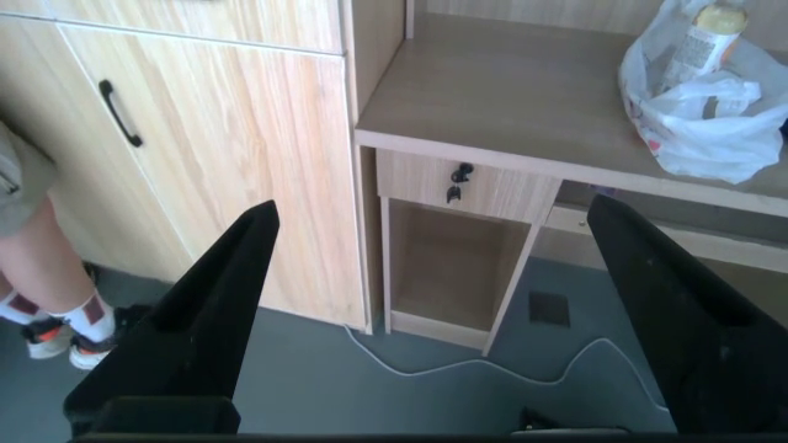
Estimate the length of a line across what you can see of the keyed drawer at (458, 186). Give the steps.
Physical size ≈ 25.9 cm
Edges: (378, 173), (544, 200)
Size in the image = √((544 − 378)² + (200 − 173)²) = 168 px
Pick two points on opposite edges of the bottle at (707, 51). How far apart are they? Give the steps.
Physical size ≈ 6.2 cm
Edges: (684, 37), (723, 60)
Size in the image = √((723 − 684)² + (60 − 37)²) = 45 px
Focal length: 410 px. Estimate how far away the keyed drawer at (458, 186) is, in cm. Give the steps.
Depth = focal length × physical size / size in the image = 410 × 25.9 / 168 = 63.2 cm
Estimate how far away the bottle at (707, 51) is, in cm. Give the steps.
Depth = focal length × physical size / size in the image = 410 × 6.2 / 45 = 56.5 cm
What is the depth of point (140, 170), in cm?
76.8
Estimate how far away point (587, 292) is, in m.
1.154
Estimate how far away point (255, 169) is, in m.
0.696
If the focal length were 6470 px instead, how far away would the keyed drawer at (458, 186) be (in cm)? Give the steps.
Depth = focal length × physical size / size in the image = 6470 × 25.9 / 168 = 997.5 cm
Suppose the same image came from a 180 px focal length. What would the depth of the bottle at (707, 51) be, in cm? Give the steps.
Depth = focal length × physical size / size in the image = 180 × 6.2 / 45 = 24.8 cm
